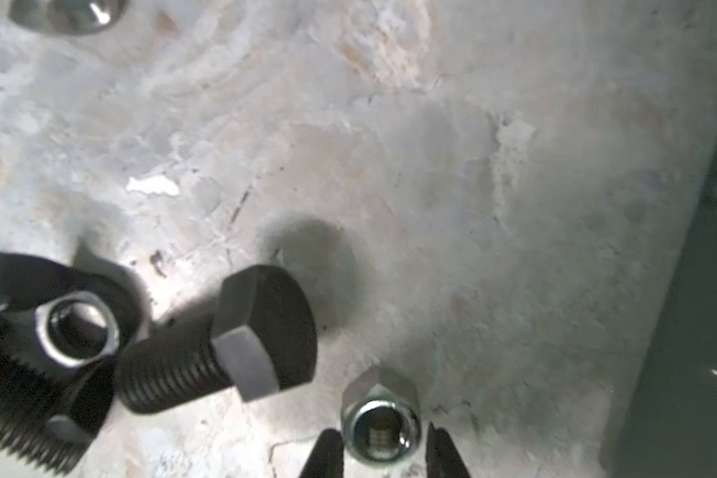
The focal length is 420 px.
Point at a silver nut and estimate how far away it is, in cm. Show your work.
Pixel: (379, 409)
Edge pixels: (341, 420), (419, 411)
Size in the image = sqrt((419 - 341)^2 + (420 - 411)^2) = 79 px
Actual size ≈ 1.8 cm
Depth = focal length * actual size / size in the image = 420 * 1.8 / 79 = 9.6 cm
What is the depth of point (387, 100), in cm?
9.1
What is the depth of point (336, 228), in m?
0.097
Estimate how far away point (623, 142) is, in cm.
9.5
